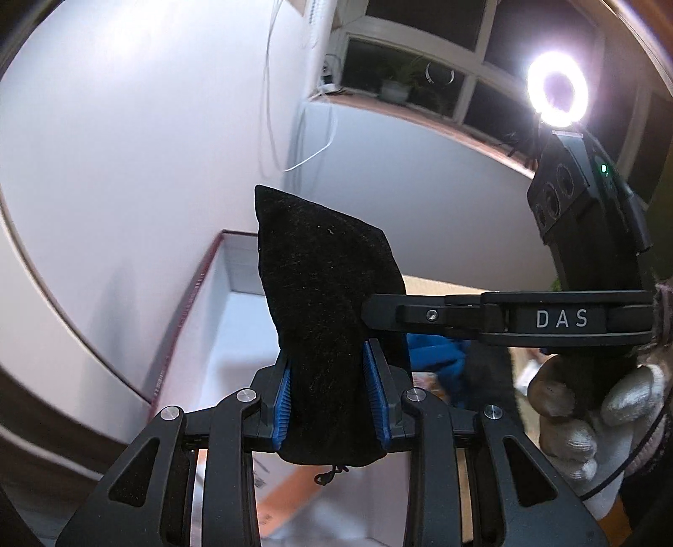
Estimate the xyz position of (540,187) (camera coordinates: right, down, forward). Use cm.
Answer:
(13.4, -5.9, 11.8)

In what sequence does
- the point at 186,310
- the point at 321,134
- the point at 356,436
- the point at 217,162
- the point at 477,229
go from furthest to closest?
the point at 477,229
the point at 321,134
the point at 217,162
the point at 186,310
the point at 356,436

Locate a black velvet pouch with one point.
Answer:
(324, 303)

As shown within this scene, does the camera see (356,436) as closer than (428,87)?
Yes

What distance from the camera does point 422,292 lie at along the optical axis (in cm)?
40.0

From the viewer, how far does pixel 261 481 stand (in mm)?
154

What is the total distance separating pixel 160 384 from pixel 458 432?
0.187 meters

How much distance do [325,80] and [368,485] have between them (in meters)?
1.014

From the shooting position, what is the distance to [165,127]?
0.121m

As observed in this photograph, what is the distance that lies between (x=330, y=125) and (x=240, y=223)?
38.8 cm

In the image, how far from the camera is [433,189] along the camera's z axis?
2.117 feet

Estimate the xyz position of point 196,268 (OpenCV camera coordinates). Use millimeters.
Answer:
(-132, -11, 228)

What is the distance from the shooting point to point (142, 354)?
0.144 m

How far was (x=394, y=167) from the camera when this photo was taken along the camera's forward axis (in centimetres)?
61.6

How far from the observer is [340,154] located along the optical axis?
606 mm

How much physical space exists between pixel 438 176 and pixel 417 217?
0.138 m

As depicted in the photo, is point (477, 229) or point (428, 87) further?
point (428, 87)

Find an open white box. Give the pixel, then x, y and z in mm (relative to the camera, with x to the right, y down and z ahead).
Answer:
(219,303), at (-135, 29, 291)

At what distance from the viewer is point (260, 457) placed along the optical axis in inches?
6.66
